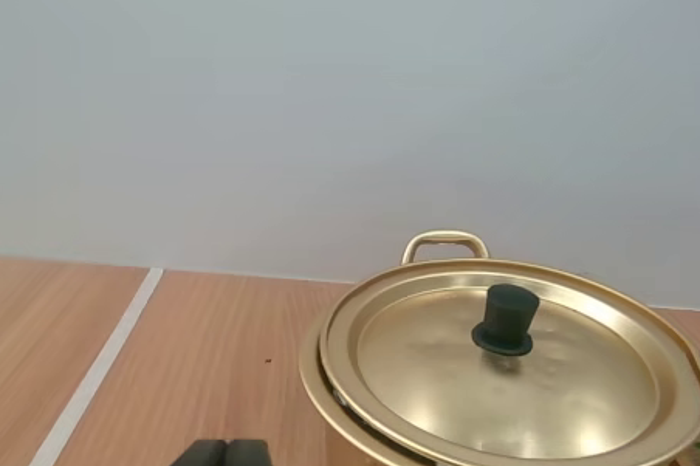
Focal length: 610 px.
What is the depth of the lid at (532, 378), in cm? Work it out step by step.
True size ≈ 16.4 cm
Opposite edges: (339, 303), (692, 440)
Size in pixels = √((692 − 339)² + (440 − 303)²) = 379 px
Distance = focal length × true size / size in pixels = 610 × 16.4 / 379 = 26.4 cm
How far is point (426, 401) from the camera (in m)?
0.249
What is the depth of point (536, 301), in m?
0.268
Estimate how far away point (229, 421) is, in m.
0.342
